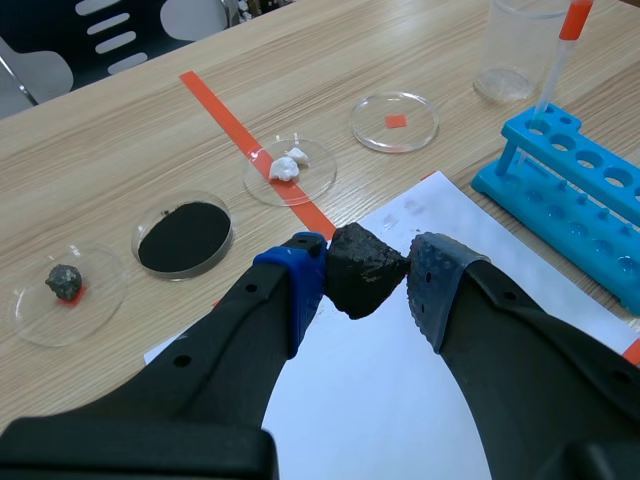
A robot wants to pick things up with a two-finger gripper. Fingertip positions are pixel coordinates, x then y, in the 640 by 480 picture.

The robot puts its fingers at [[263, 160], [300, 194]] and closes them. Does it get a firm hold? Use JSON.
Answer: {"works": true}

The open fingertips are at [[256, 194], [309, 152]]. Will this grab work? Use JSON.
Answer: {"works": false, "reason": "blocked"}

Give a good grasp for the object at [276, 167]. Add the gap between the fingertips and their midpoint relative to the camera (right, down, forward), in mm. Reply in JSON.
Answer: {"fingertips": [[250, 168], [322, 177]], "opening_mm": 72, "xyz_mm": [-37, -72, 378]}

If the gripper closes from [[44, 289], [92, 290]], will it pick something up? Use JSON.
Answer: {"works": true}

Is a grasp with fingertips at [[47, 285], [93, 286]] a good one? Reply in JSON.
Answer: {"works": true}

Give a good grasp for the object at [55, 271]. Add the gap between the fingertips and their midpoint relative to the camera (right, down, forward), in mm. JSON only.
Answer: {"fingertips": [[28, 307], [110, 264]], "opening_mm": 68, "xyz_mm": [-207, 31, 319]}

